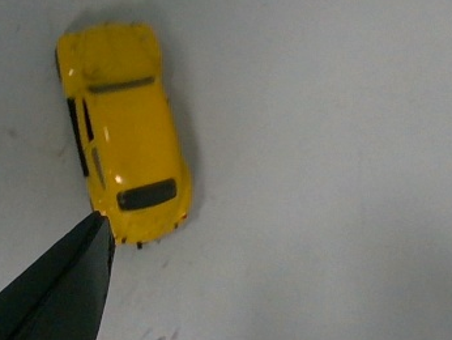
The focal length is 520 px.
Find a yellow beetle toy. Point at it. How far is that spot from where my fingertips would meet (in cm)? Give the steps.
Where the fingertips would meet: pixel (298, 216), depth ≈ 10.0 cm
Yellow beetle toy: pixel (123, 130), depth ≈ 21.5 cm
Ahead = object depth - fingertip depth = 21.5 - 10.0 = 11.5 cm
Right of the fingertips ≈ -6.3 cm
Down from the fingertips ≈ -1.0 cm
Straight-line distance = √(ahead² + right² + down²) = √(11.5² + (-6.3)² + (-1.0)²) = 13.2 cm
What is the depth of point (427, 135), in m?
0.333
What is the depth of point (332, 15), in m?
0.331
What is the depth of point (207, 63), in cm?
28.8
